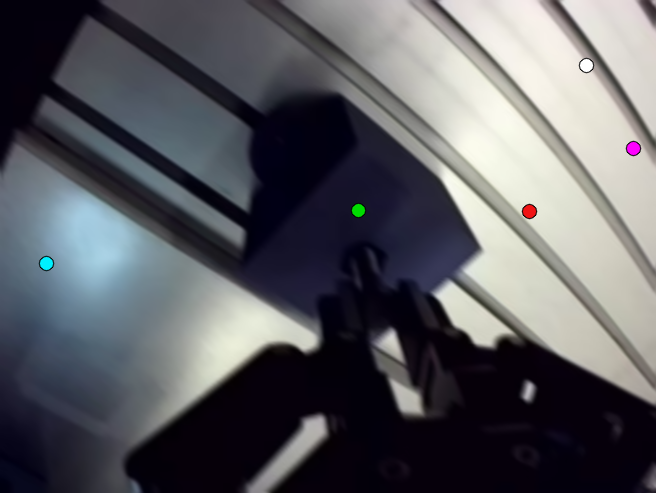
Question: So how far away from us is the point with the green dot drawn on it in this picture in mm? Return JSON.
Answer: {"value_mm": 197}

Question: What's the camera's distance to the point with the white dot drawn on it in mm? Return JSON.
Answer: {"value_mm": 237}

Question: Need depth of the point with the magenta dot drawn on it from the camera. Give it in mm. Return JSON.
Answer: {"value_mm": 264}

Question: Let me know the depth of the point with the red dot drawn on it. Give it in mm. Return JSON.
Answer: {"value_mm": 284}

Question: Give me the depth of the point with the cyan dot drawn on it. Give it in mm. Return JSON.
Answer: {"value_mm": 267}

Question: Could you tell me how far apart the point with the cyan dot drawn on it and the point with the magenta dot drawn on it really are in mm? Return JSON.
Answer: {"value_mm": 364}

